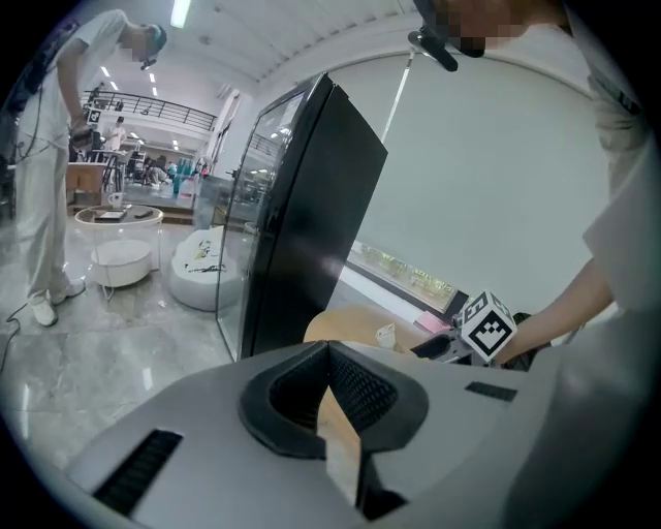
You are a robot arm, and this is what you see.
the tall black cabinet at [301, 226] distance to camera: 41 centimeters.
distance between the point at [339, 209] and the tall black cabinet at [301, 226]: 15 centimeters.
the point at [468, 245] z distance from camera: 67 centimeters.
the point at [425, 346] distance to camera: 28 centimeters.
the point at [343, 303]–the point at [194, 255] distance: 113 centimeters.
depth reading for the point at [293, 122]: 28 centimeters.
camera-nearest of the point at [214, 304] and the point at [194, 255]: The point at [214, 304].
